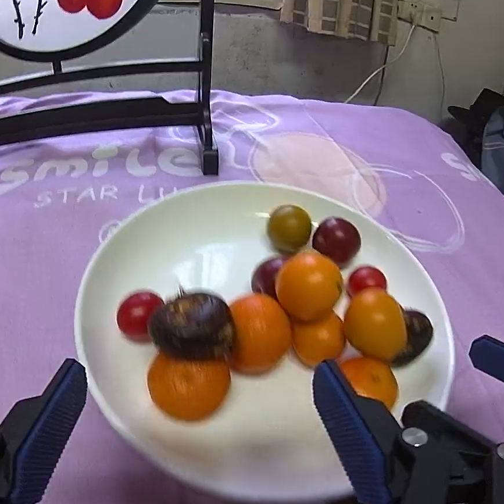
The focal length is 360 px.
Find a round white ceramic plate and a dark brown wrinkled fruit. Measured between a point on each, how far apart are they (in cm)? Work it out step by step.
Round white ceramic plate: pixel (146, 245), depth ≈ 26.9 cm
Dark brown wrinkled fruit: pixel (193, 333), depth ≈ 16.5 cm
Gap in the image plane ≈ 6.2 cm
Depth gap = 26.9 - 16.5 = 10.4 cm
Straight-line distance = sqrt(gap in the image plane^2 + depth gap^2) = sqrt(6.2^2 + 10.4^2) = 12.1 cm
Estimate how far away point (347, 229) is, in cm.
25.9
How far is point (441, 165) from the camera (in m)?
0.406
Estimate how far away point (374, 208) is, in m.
0.336
